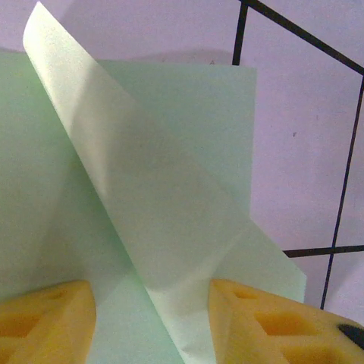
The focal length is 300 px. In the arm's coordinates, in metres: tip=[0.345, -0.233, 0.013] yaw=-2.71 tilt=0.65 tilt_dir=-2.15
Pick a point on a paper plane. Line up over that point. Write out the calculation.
Paper plane: pixel (127, 173)
Going straight down, the gripper lands at: (133, 282)
Error right in the image ≈ -0.004 m
Error up in the image ≈ 0.037 m
Image right, in the arm's axes = (cos(yaw), sin(yaw)) = (cos(-2.71), sin(-2.71)) = (-0.908, -0.418)
Image up, in the arm's axes = (-sin(yaw), cos(yaw)) = (0.418, -0.908)
Move = error right · image right + error up · image up = -0.004 · (-0.908, -0.418) + 0.037 · (0.418, -0.908) = (0.019, -0.032) m
Goal = tip + move = (0.345, -0.233) + (0.019, -0.032) = (0.364, -0.265) m
Length of the move = √(0.019² + (-0.032)²) = 0.037 m
Already lined up (within 0.02 m)? 0.037 ≥ 0.02, so no
